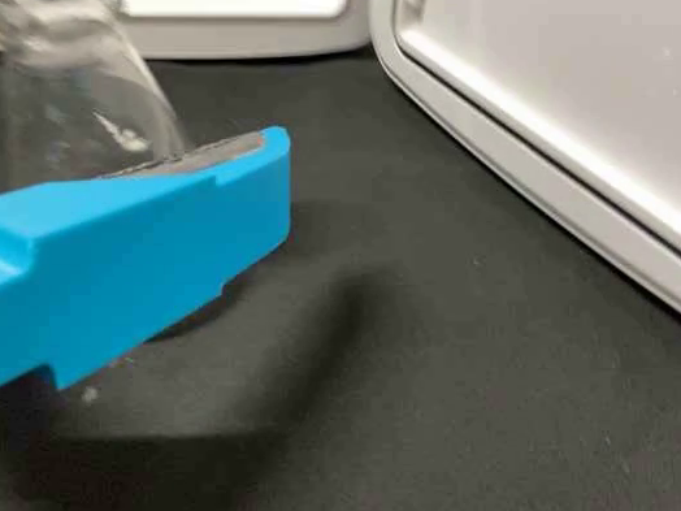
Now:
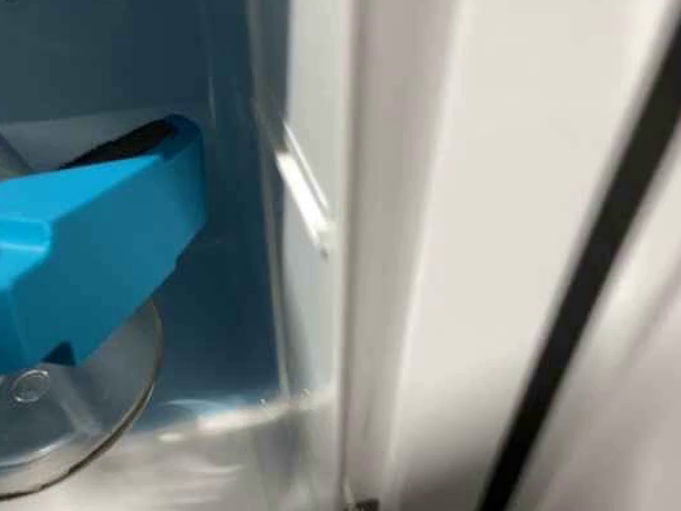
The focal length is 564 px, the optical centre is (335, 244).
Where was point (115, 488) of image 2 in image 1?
out of view
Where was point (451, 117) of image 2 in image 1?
out of view
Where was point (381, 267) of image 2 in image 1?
out of view
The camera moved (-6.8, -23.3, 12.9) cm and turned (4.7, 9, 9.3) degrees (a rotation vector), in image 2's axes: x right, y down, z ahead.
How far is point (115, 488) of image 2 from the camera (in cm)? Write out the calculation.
Same point in image 1: out of view, so can't triangulate
Estimated depth ≈ 24.4 cm
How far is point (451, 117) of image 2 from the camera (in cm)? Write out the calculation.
Same point in image 1: out of view, so can't triangulate
Estimated depth ≈ 8.8 cm
